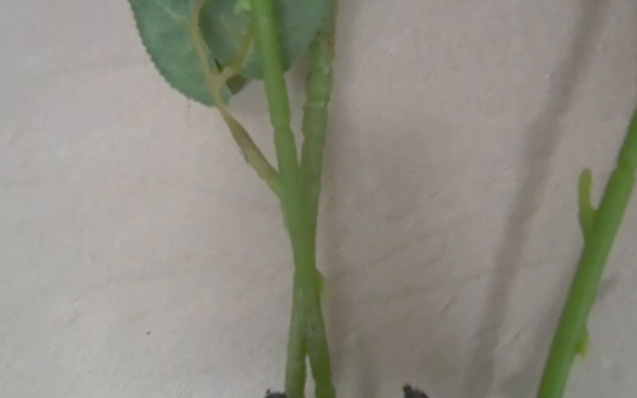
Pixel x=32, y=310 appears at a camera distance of 14.3 centimetres.
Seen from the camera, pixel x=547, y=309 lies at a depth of 11.2 centimetres.
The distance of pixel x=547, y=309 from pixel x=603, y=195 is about 3.0 centimetres.
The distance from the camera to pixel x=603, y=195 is 11.0 centimetres.
